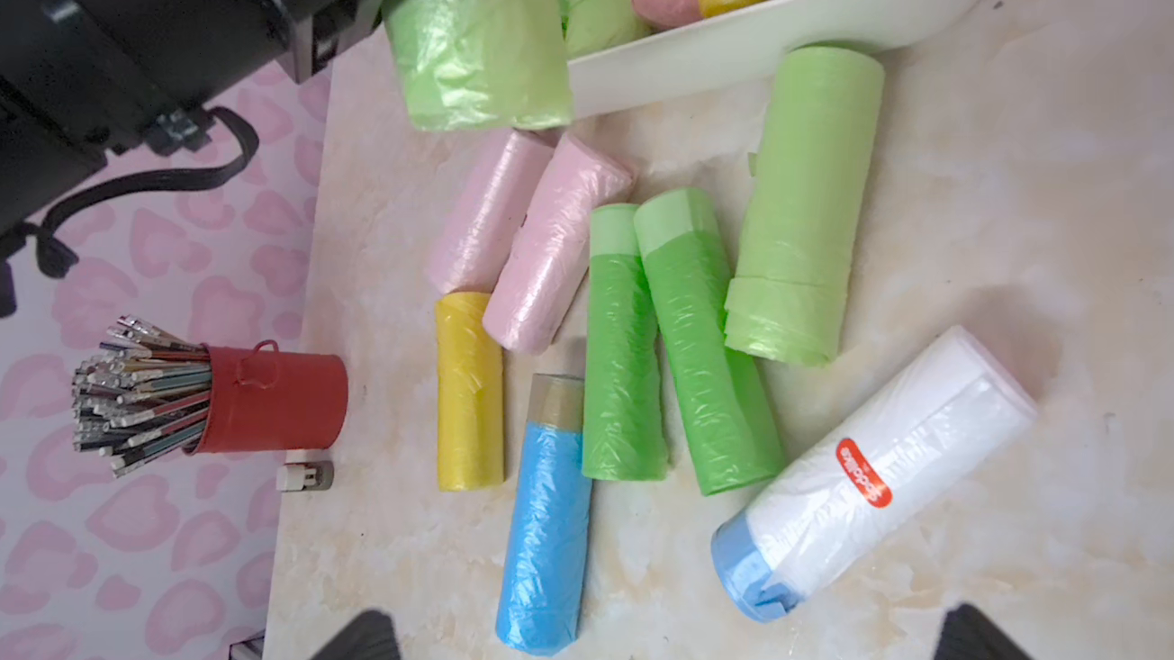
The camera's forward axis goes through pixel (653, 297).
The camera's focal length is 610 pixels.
Relative to the camera, what is the 3D location of the white roll? Give three values in meters along the axes x right, y down, z forward.

(0.087, 0.063, 0.242)

